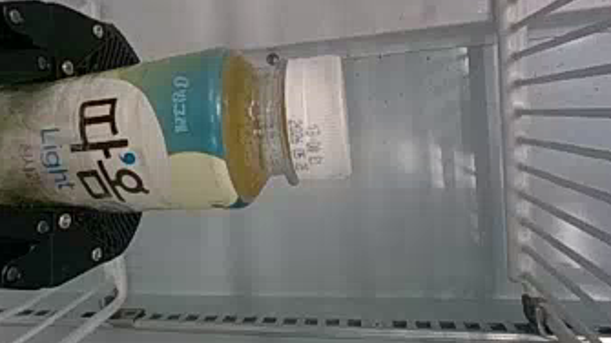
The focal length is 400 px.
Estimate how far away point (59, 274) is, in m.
0.127
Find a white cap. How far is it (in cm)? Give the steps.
Position in the image: (318, 119)
Edges: (311, 56), (321, 178)
Apparent span = sqrt((321 - 311)^2 + (178 - 56)^2) = 122 px
True span: about 3.6 cm
Depth = focal length * true span / apparent span = 400 * 3.6 / 122 = 11.8 cm
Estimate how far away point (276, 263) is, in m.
0.294
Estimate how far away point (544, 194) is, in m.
0.255
